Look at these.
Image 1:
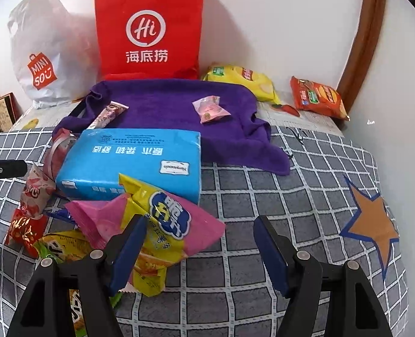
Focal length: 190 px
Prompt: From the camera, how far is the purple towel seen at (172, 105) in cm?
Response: Depth: 34.4 centimeters.

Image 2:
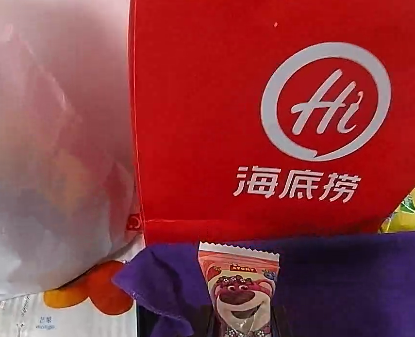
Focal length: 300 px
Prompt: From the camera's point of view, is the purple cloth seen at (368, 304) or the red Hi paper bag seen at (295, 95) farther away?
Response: The purple cloth, I'd say.

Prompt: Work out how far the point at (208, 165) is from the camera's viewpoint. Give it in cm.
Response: The point at (208, 165) sits about 19.0 centimeters away.

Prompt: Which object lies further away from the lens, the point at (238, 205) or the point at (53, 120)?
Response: Probably the point at (238, 205).

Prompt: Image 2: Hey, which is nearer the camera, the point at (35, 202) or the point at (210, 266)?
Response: Going with the point at (210, 266).

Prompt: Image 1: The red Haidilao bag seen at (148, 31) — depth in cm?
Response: It's roughly 28.3 centimeters from the lens.

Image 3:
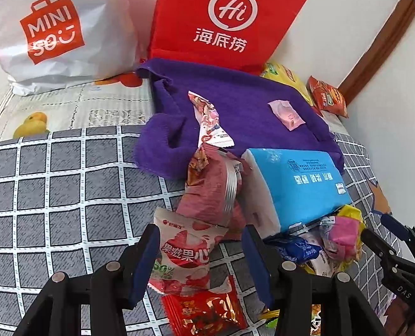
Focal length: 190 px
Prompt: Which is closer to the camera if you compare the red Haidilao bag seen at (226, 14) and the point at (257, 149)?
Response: The point at (257, 149) is closest.

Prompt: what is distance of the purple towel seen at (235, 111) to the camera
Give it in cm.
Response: 31.1 centimeters or so.

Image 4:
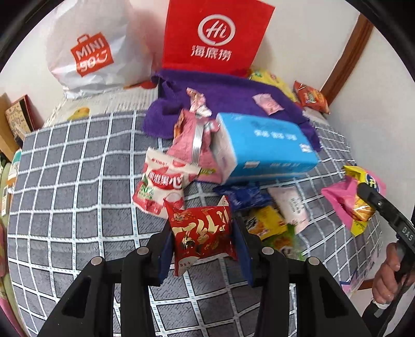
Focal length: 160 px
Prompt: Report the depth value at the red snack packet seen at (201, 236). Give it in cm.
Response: I'd say 9.8 centimeters.

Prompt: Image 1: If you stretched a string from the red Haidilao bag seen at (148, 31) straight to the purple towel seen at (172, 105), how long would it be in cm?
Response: Around 17.3 centimeters, point to point.

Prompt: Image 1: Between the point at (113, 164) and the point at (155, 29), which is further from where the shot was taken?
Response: The point at (155, 29) is deeper.

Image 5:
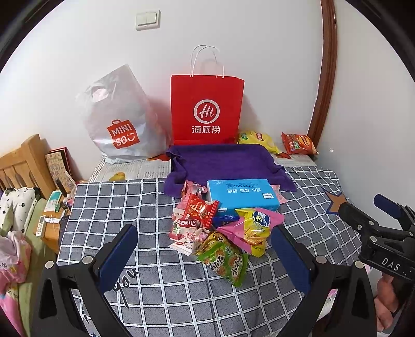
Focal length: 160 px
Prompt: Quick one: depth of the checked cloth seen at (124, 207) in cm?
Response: About 35.2 centimeters from the camera.

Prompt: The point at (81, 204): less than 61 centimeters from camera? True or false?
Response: True

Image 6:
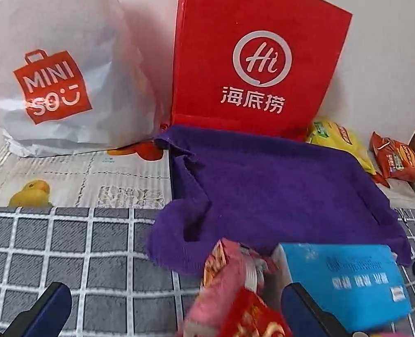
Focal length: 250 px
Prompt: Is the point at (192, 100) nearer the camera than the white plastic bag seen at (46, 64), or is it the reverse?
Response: the white plastic bag seen at (46, 64)

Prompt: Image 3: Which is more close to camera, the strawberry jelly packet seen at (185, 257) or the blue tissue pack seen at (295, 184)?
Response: The strawberry jelly packet is closer.

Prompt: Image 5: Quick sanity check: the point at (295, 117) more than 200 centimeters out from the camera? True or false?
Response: False

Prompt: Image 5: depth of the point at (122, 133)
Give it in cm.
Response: Close to 44.1 centimeters.

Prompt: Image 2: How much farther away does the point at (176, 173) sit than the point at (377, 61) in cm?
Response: Estimated 4.7 centimeters.

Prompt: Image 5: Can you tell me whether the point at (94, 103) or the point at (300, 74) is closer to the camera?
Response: The point at (94, 103) sits closer.

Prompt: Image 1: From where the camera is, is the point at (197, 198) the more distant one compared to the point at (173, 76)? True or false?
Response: False

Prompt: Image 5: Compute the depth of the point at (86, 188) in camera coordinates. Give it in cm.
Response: I'd estimate 36.2 centimeters.

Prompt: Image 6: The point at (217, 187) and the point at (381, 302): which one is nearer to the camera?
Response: That would be the point at (381, 302).

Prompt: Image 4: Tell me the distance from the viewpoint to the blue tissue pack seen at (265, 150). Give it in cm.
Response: The depth is 17.9 centimeters.

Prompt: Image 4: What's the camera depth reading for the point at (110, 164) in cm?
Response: It's roughly 18.9 centimeters from the lens.

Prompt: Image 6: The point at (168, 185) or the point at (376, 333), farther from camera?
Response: The point at (168, 185) is further away.

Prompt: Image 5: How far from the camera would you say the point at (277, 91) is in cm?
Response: It's about 55.2 centimeters away.

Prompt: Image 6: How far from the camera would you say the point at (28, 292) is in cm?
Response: 16.1 centimeters, roughly.

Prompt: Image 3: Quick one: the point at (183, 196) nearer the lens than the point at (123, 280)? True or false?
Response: False

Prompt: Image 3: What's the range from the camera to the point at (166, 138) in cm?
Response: That's 18.4 centimeters.

